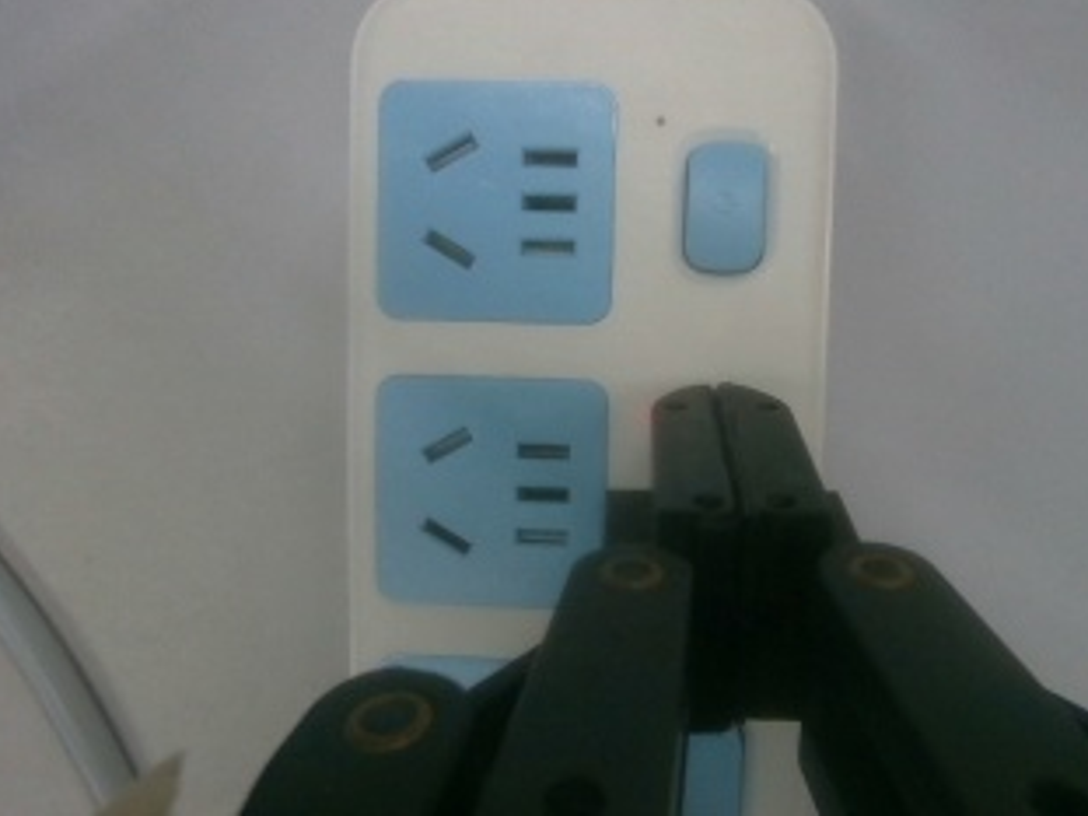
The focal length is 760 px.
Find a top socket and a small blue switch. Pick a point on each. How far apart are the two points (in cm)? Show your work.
Top socket: at (495, 229), depth ≈ 10.9 cm
Small blue switch: at (725, 176), depth ≈ 10.7 cm
Gap across the image ≈ 3.4 cm
Depth gap = 10.9 − 10.7 = 0.2 cm
Straight-line distance = √(gap across the image² + depth gap²) = √(3.4² + 0.2²) = 3.4 cm
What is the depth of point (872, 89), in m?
0.134
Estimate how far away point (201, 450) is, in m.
0.142
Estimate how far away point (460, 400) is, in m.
0.111
